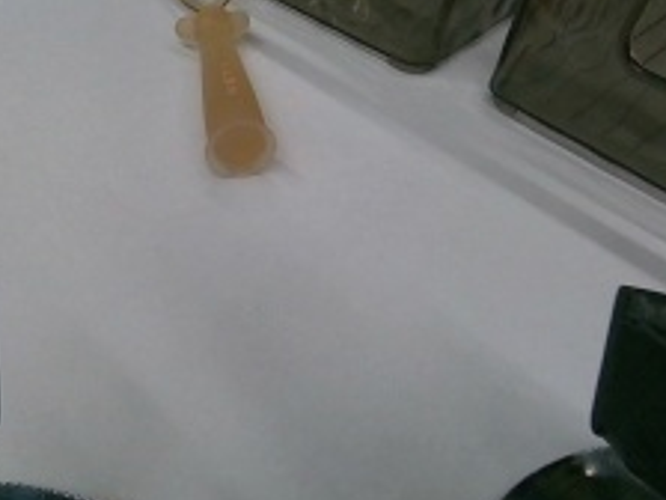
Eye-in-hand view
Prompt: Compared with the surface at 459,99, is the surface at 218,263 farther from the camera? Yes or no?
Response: no

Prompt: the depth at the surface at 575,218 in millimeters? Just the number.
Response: 198

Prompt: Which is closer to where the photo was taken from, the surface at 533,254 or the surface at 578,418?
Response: surface at 578,418

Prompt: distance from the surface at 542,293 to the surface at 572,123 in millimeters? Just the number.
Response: 65

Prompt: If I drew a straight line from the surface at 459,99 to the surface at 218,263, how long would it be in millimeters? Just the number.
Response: 109

